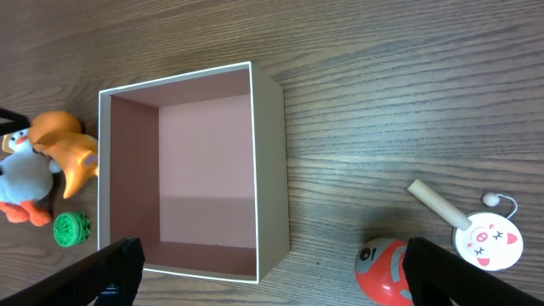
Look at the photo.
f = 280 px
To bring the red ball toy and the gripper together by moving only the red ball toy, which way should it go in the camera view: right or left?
Left
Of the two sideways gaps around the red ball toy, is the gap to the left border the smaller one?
No
